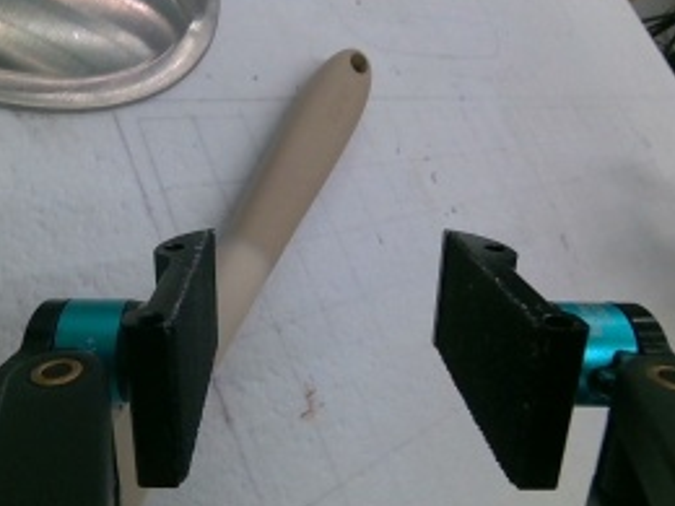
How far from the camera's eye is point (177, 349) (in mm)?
72

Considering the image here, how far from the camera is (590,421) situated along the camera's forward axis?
0.815 ft

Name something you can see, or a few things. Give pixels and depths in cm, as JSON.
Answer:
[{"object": "handle", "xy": [297, 159], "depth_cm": 18.4}]

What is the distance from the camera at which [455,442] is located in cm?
19.3

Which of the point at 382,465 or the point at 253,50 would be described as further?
the point at 253,50

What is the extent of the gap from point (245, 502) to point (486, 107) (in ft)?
0.790

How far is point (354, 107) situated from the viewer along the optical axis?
211mm

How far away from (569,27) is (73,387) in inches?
18.87

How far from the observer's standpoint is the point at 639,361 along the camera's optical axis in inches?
2.88

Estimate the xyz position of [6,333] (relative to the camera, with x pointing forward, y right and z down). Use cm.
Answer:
(11.8, -7.4, 1.8)

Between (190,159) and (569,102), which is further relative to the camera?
(569,102)

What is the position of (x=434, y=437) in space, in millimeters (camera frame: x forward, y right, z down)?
(188, 31, 60)

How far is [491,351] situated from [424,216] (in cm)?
15.0

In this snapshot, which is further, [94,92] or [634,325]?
[94,92]

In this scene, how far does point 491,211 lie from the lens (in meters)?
0.267

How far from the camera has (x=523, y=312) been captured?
78 millimetres

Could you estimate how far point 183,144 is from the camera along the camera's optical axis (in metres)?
0.171

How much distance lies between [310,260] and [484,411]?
0.102m
